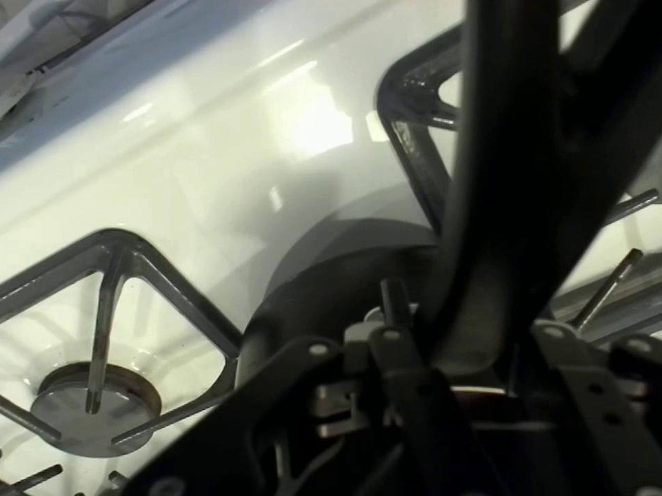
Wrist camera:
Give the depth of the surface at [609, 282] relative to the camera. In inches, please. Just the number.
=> 12.3
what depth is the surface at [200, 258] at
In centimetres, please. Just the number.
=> 29.2
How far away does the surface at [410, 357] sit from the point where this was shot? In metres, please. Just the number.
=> 0.115
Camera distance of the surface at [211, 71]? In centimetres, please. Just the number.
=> 22.9
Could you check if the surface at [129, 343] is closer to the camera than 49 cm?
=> Yes.
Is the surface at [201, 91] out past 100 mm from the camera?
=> Yes.
